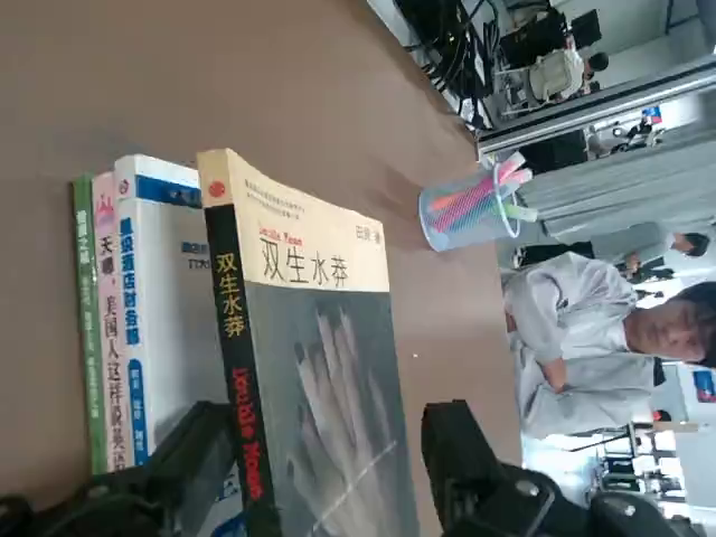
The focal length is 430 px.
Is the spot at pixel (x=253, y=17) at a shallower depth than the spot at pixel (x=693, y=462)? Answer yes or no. yes
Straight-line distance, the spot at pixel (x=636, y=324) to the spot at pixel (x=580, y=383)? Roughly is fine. Looks like 21 centimeters.
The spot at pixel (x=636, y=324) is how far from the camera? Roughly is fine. Roughly 111 centimeters from the viewpoint.
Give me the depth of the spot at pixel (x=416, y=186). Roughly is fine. 53 centimeters from the camera.
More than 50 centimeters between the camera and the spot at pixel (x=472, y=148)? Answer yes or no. yes
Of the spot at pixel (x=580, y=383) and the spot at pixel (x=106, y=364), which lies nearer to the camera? Pretty sure it's the spot at pixel (x=106, y=364).
